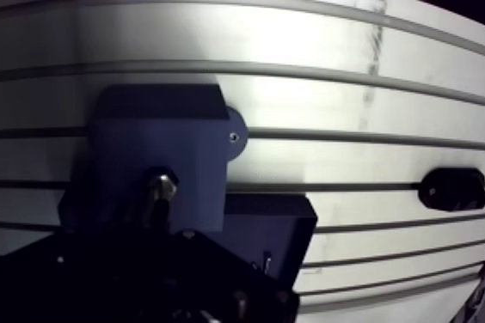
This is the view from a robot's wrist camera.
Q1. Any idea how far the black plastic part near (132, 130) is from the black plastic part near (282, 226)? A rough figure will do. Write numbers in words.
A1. Eighteen centimetres

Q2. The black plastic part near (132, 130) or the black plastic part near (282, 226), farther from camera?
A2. The black plastic part near (282, 226)

